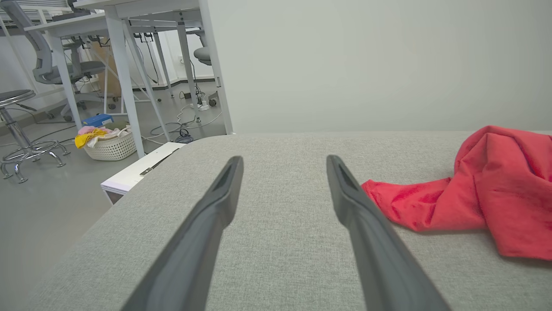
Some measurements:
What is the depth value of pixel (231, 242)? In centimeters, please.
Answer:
24.6 cm
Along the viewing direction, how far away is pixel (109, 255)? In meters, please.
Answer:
0.253 m
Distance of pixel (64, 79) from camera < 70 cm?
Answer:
no
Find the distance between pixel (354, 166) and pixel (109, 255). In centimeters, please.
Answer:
36.4 cm
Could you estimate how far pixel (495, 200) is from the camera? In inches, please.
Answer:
8.0 in
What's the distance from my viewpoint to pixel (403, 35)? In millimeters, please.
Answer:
558 mm
